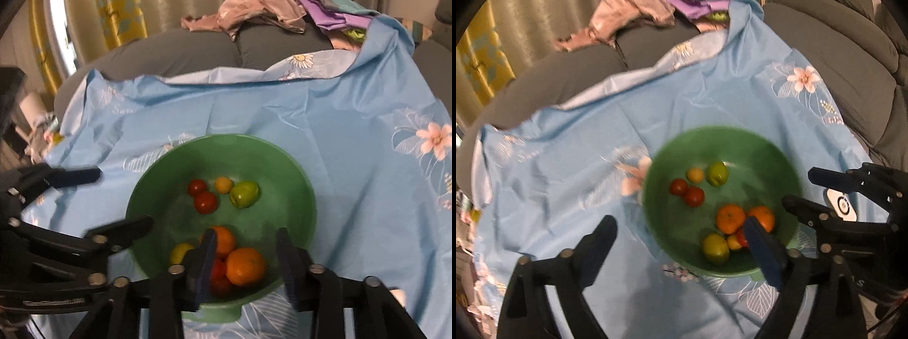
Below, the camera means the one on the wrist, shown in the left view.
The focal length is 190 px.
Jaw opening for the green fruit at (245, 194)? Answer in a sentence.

My estimate is 0.042 m.

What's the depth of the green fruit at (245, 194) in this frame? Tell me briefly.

0.247 m or so.

